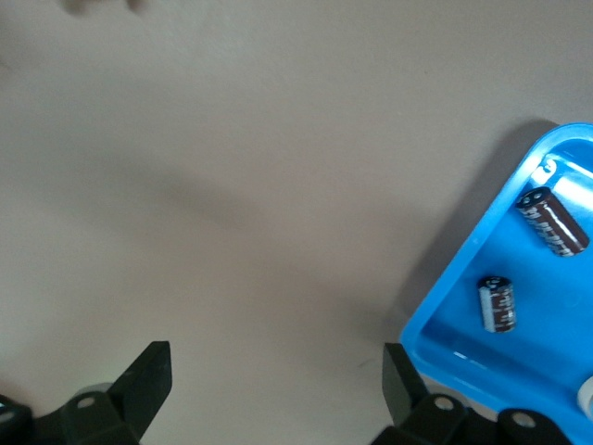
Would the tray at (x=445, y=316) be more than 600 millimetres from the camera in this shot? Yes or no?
no
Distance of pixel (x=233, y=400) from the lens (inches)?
about 16.7 inches
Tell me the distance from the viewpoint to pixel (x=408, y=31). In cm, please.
about 30.4 centimetres
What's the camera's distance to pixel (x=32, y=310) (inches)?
about 16.3 inches
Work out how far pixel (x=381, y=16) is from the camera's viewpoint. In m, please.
about 0.303 metres
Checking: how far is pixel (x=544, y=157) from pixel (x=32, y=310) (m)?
about 0.561 metres
